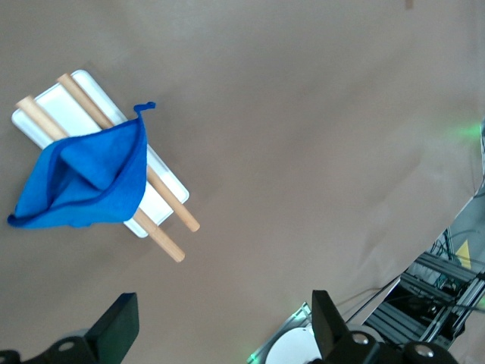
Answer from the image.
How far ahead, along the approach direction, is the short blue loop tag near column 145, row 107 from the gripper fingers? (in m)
0.276 m

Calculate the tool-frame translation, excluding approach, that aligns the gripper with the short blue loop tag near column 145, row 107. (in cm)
left: 13.4 cm and up: 15.2 cm

